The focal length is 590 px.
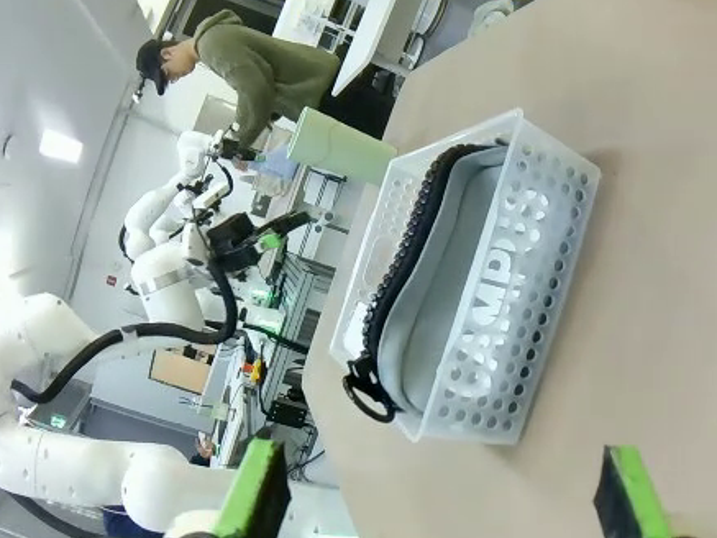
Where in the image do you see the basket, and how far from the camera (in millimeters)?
(512, 287), 361 millimeters

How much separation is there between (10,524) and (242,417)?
2.488 m

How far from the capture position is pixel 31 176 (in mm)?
3599

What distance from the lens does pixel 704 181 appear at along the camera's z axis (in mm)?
271

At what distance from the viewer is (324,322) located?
1006mm

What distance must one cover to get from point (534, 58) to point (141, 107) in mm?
5306

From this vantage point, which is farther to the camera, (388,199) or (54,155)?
(54,155)

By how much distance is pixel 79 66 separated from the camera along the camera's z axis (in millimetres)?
3719

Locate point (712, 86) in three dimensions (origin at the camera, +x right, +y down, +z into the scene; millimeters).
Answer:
(197, -104, 281)

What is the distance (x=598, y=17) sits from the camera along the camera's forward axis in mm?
430

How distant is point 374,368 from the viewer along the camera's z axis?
376 mm

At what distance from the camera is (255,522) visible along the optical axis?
0.358 ft

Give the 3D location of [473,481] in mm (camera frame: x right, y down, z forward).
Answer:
(80, 152, 400)

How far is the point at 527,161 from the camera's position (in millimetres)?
347

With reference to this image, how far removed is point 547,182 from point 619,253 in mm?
65

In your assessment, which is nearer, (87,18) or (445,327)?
(445,327)

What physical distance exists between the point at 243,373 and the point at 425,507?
208.8cm

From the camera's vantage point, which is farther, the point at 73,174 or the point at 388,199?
the point at 73,174
